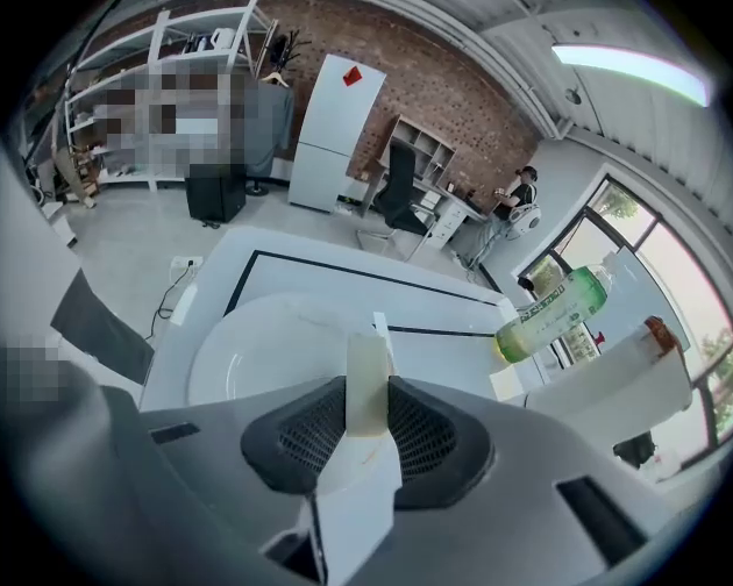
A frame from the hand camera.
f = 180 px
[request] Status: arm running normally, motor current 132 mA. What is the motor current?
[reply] The motor current is 132 mA.
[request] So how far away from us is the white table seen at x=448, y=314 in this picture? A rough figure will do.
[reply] 0.3 m
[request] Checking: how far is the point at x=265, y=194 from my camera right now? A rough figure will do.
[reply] 1.8 m
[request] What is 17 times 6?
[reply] 102
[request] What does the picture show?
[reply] It shows a wide-angle view of a gripper holding a pale object over a white table in a room with office furniture and a fridge.
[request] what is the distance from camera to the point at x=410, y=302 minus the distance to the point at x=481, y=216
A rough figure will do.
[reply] -2.0 m
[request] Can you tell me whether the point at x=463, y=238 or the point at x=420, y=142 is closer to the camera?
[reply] The point at x=420, y=142
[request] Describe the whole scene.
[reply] A gripper with dark ridged fingers holds a pale block above a white table with a round white plate and a green-labelled bottle. Behind it are a white fridge, a black office chair by a desk, shelves and a person near the large windows. The room has a brick wall and a bright ceiling light.
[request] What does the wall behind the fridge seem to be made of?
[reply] It seems to be made of brick.
